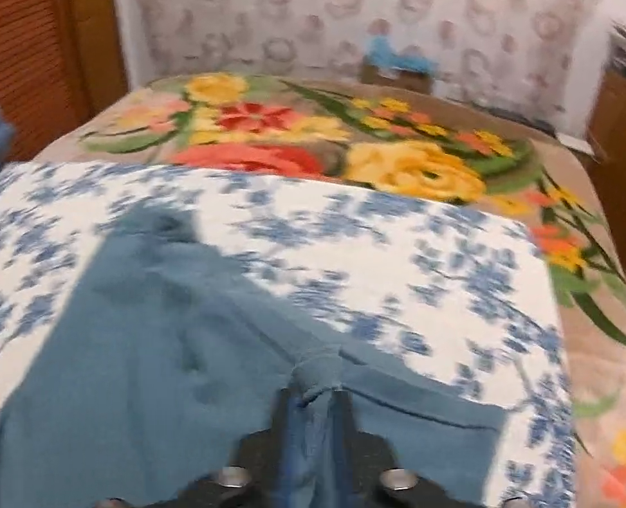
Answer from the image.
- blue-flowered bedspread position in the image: (419, 233)
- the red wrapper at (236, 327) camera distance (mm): No red wrapper visible
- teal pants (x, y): (116, 362)
